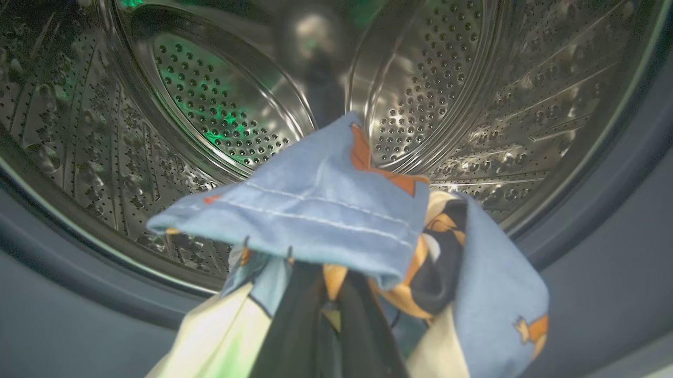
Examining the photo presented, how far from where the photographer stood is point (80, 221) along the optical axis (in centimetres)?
14.1

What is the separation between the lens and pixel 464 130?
1.291ft

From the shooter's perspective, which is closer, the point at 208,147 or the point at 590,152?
the point at 590,152

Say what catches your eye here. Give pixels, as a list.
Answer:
- clothes (326,220)
- steel drum (220,105)

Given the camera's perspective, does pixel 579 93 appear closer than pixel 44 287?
No

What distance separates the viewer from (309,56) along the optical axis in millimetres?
335

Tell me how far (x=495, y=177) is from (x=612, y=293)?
23.0cm

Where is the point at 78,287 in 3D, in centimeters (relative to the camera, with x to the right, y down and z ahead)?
(-12.7, 5.2, 12.3)

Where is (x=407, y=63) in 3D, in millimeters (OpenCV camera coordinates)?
(104, -166, 358)

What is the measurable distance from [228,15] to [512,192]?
15.33 inches

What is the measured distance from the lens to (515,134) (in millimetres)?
309

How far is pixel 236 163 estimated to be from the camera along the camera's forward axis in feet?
1.336

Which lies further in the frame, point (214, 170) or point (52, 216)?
point (214, 170)

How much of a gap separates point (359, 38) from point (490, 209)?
10.36 inches

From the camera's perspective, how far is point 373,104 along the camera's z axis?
385mm

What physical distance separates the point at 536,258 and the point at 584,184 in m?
0.050

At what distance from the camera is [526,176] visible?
0.277 metres

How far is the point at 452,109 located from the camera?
393 millimetres
